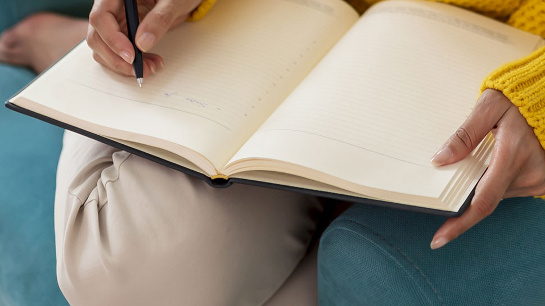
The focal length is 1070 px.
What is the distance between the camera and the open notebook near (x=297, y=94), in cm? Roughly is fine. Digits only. 70
